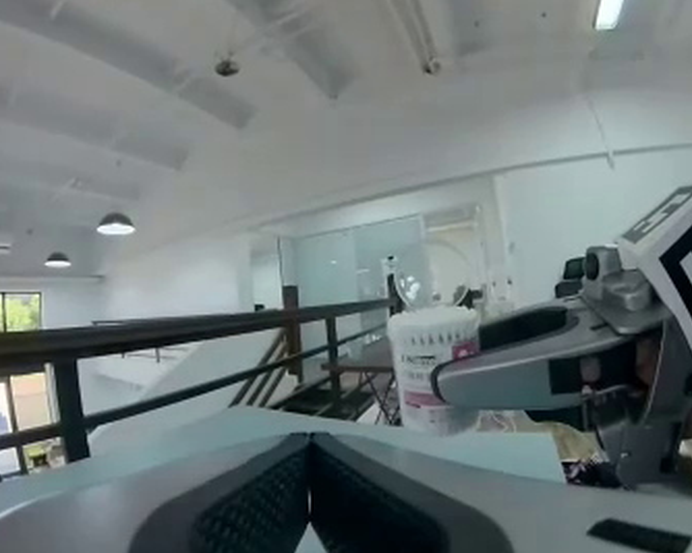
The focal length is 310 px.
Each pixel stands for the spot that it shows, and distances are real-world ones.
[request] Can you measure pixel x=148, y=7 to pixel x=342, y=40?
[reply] about 192.4 centimetres
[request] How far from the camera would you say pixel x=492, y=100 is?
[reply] about 284.3 centimetres
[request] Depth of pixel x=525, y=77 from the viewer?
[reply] about 269.9 centimetres
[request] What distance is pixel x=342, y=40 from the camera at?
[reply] about 275.6 centimetres
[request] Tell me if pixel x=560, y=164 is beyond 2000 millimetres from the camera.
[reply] yes
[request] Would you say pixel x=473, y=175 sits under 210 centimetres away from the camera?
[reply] no
